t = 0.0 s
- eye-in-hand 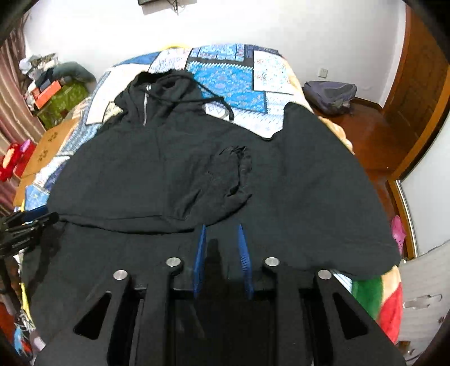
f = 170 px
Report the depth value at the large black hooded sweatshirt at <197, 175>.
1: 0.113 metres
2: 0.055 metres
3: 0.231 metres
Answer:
3
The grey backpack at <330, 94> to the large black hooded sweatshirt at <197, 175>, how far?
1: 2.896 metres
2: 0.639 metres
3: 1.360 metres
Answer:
3
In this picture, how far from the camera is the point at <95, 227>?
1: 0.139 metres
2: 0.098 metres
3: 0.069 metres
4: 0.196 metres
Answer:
4
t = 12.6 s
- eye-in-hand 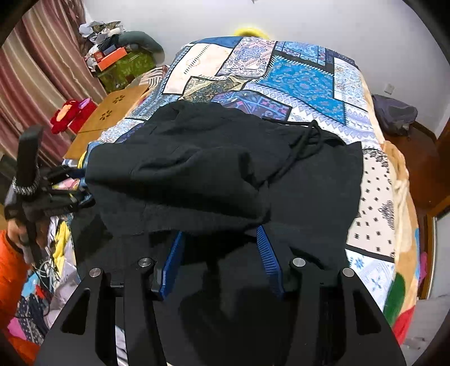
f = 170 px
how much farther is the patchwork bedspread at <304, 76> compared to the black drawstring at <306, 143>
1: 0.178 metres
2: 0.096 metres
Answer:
1
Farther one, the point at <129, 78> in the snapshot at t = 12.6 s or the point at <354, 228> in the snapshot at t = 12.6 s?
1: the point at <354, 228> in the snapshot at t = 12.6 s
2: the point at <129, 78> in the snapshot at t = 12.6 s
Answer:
2
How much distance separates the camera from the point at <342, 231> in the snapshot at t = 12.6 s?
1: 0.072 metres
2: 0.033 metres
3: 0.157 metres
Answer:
3
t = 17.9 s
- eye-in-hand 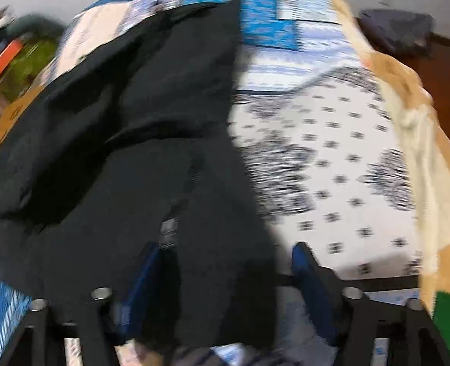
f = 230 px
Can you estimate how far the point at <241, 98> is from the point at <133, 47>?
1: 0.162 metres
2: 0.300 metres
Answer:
1
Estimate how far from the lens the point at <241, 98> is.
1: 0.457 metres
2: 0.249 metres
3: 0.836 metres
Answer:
2
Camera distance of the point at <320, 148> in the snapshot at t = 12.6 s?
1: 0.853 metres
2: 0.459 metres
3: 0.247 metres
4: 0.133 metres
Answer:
3
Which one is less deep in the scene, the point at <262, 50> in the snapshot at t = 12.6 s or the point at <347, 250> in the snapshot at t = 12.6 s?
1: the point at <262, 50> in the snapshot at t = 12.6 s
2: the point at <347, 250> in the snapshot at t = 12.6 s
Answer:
2
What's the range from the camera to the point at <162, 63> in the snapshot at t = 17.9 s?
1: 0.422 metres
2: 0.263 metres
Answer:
2
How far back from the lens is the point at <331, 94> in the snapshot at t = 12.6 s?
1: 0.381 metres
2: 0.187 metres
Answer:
1
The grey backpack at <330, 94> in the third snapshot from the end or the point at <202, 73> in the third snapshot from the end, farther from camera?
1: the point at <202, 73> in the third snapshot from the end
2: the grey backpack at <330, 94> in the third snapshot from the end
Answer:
2
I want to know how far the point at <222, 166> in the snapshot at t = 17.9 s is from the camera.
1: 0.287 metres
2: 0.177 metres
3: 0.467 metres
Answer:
2
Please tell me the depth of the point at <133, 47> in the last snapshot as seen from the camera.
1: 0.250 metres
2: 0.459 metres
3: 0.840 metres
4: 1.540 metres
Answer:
1
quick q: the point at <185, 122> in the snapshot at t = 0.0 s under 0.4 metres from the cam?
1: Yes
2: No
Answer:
1
